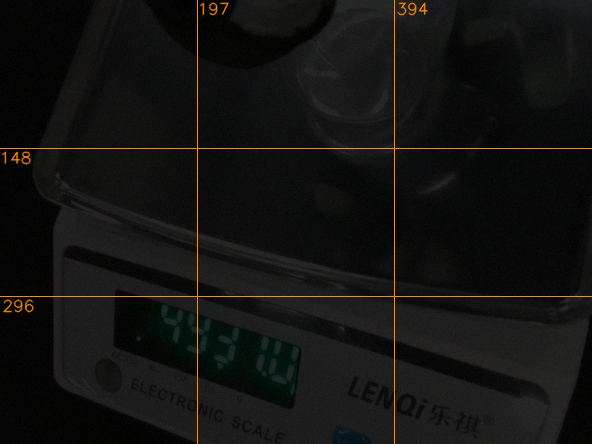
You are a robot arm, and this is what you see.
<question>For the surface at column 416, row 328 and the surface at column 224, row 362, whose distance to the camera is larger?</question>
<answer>Comparing the surface at column 416, row 328 with the surface at column 224, row 362, the object at greater depth is the surface at column 224, row 362.</answer>
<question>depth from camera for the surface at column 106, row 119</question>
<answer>From where the picture was taken, the surface at column 106, row 119 is about 20.4 cm away.</answer>
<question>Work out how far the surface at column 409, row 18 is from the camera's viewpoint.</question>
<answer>Seen from the camera, the surface at column 409, row 18 lies at a depth of 18.5 cm.</answer>
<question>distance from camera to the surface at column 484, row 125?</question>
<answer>The distance from the camera to the surface at column 484, row 125 comes out to 17.1 cm.</answer>
